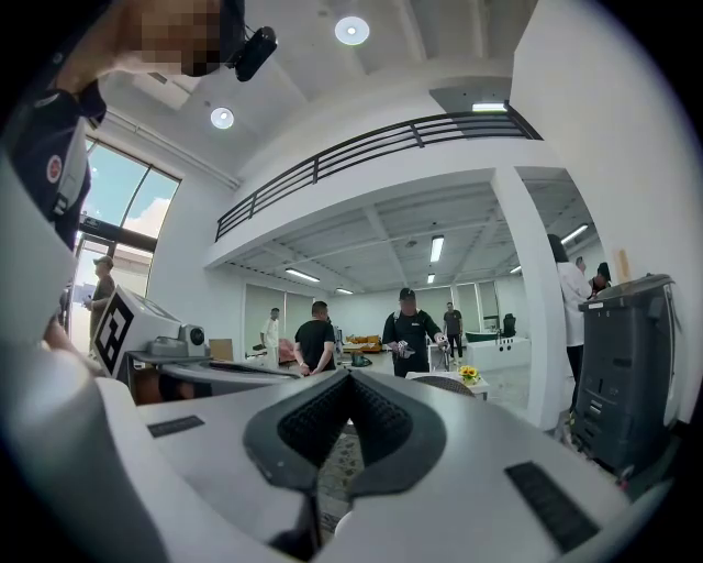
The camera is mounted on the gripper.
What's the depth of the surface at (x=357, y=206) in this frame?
173.8 cm
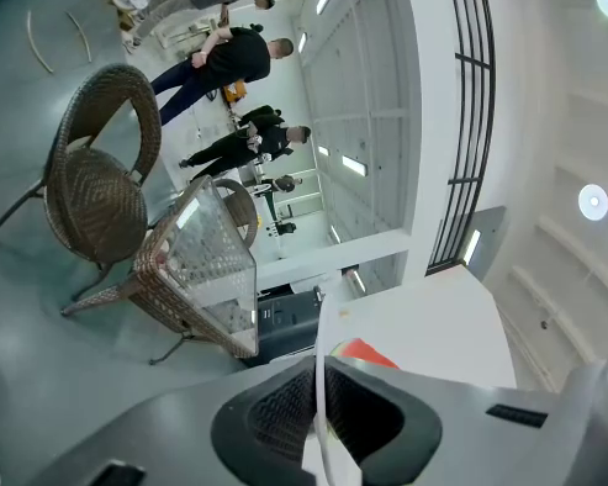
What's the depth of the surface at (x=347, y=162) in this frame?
357.0 cm
